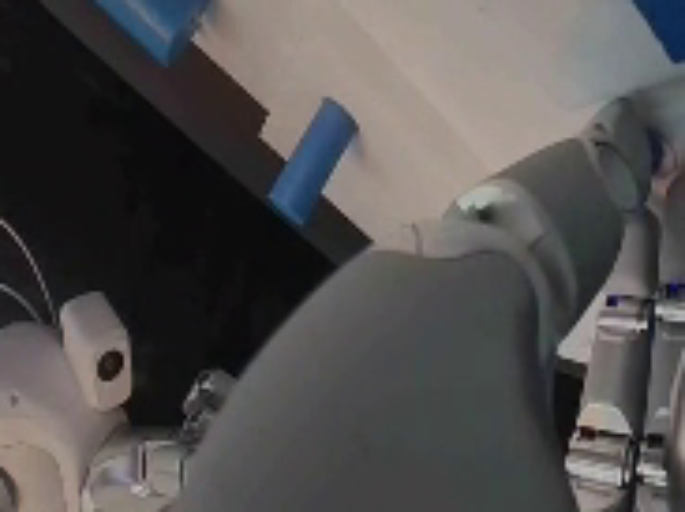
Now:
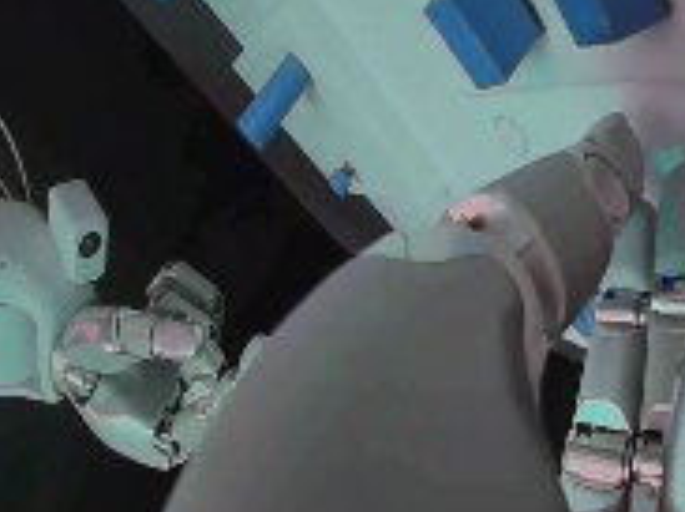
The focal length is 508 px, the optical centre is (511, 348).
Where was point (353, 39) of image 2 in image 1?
[409, 61]
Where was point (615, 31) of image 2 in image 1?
out of view
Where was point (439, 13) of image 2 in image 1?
out of view
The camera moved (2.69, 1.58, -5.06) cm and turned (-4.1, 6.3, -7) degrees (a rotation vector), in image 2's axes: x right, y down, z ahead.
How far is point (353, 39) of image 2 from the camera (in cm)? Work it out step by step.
In image 1: (409, 61)
Lens distortion: too large to triangulate
Depth by eye ≈ 18.4 cm
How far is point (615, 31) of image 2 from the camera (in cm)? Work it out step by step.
In image 1: out of view, so can't triangulate
Depth by eye ≈ 7.7 cm
